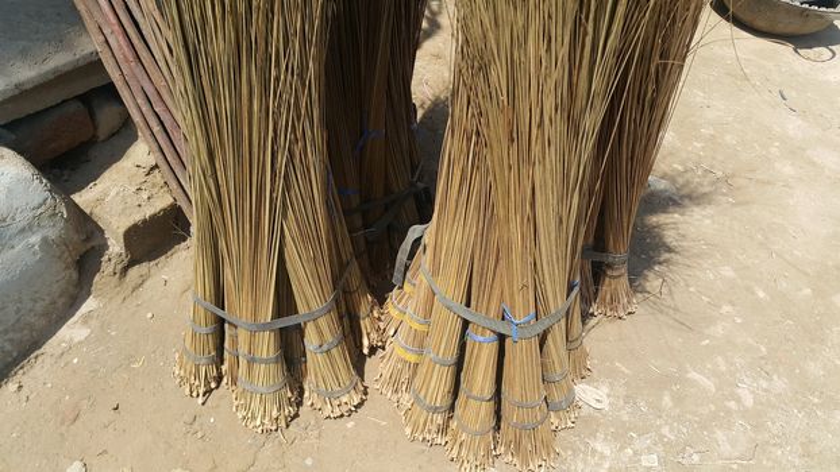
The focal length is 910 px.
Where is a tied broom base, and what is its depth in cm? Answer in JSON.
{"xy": [265, 403], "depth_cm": 123.0}
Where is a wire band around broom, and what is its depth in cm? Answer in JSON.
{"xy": [282, 320], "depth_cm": 119.0}
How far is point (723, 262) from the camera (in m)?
1.511
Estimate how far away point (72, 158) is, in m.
1.478
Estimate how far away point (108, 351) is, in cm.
132.7
